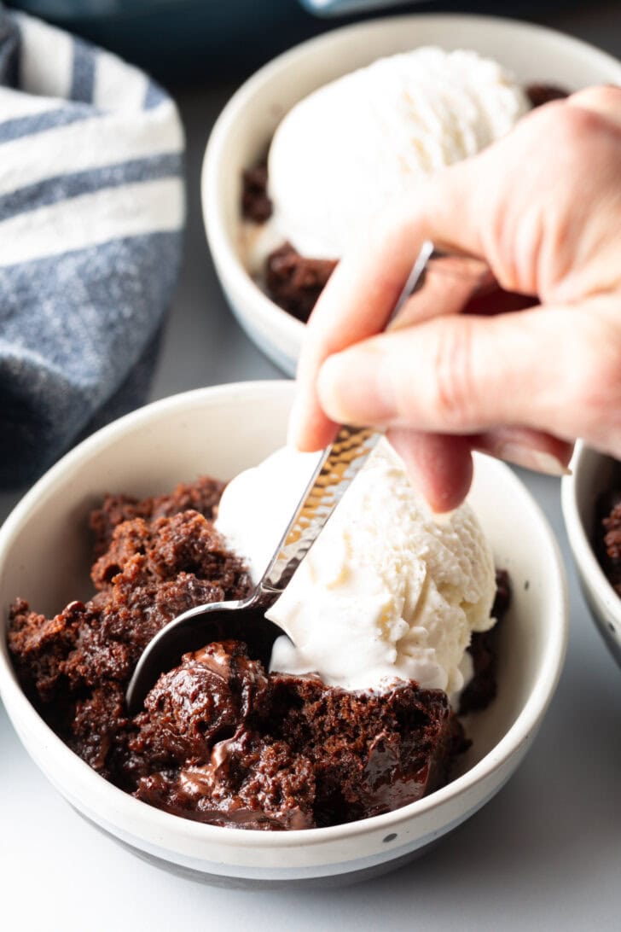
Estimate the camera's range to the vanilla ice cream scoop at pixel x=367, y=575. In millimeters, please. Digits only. 381
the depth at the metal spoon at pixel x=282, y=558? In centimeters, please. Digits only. 37.1
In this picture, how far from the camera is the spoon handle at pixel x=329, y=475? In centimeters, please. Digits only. 35.2
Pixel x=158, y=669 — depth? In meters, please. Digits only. 0.380
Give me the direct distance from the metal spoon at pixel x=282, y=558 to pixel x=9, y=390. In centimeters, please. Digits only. 10.8
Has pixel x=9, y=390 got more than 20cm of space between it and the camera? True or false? True.
